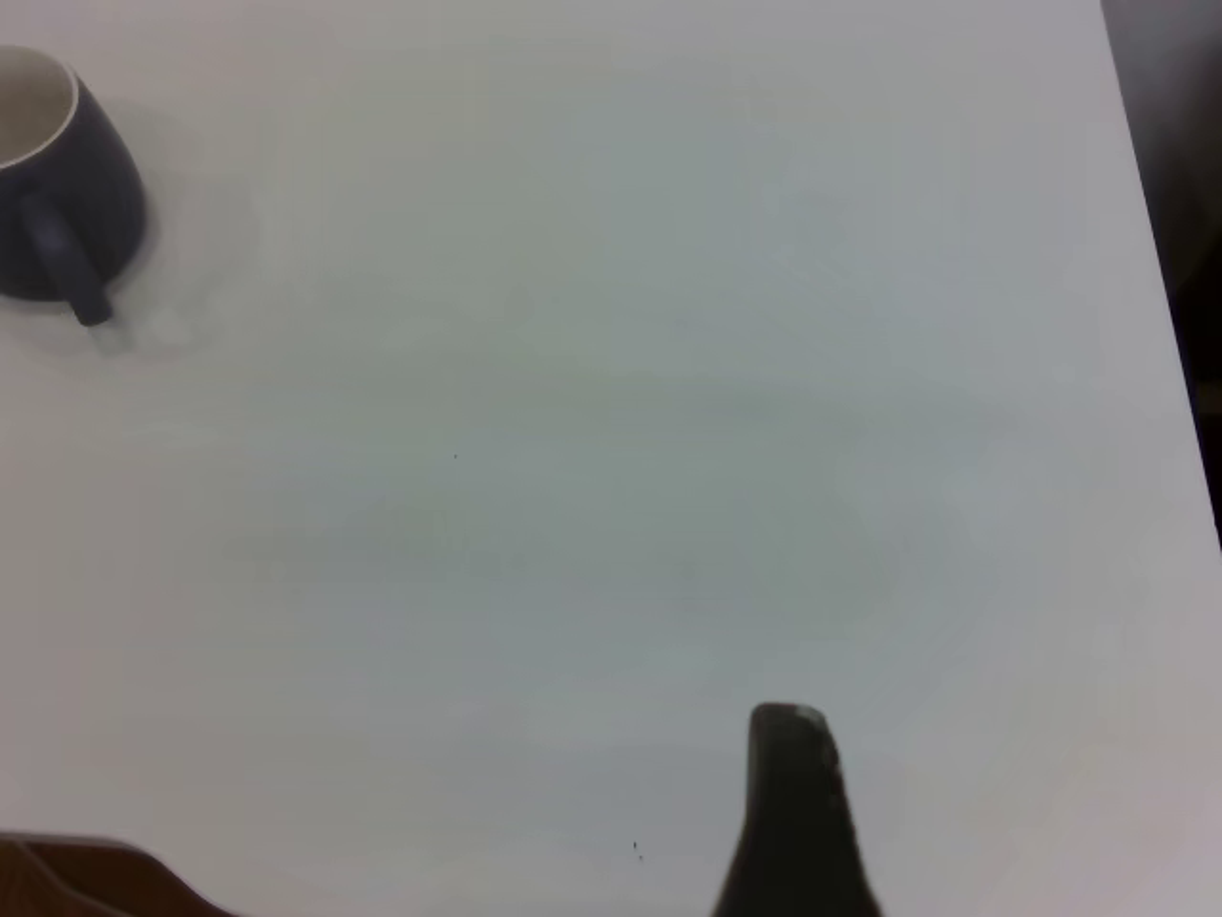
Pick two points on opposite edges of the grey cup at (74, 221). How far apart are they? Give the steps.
Real size ≈ 10.5 cm
Edges: (74, 73), (74, 312)
Apparent size = 312 - 73 = 239 px
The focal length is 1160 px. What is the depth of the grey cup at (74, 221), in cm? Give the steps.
Distance from the camera = focal length · real size / apparent size = 1160 · 10.5 / 239 = 51.0 cm
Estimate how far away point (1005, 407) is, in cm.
55.2
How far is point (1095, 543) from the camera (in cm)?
51.9
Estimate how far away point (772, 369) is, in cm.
56.1
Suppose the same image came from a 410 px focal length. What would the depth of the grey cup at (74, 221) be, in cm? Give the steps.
Distance from the camera = focal length · real size / apparent size = 410 · 10.5 / 239 = 18.0 cm
